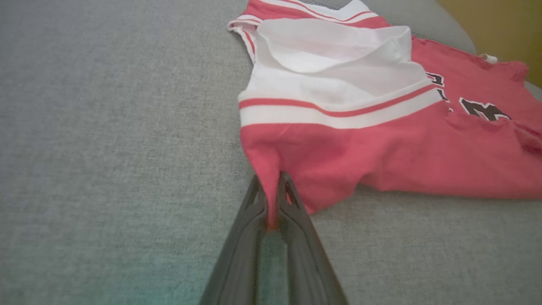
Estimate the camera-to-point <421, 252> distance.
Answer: 11.0 cm
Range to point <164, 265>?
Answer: 8.2 cm
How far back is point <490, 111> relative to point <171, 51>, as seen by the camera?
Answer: 4.8 cm
